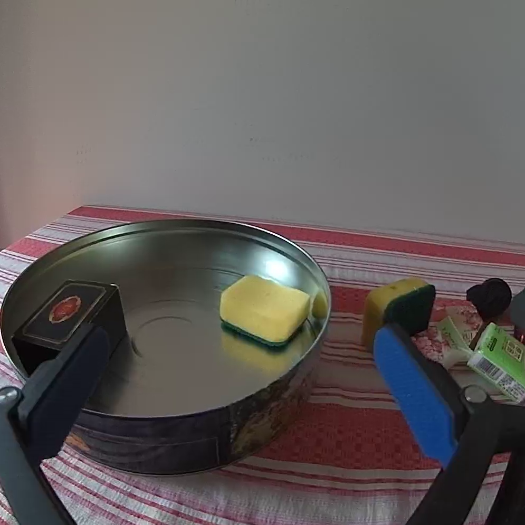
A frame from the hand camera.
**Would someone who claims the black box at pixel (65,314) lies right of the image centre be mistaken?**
Yes

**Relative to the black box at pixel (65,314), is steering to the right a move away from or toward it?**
Away from

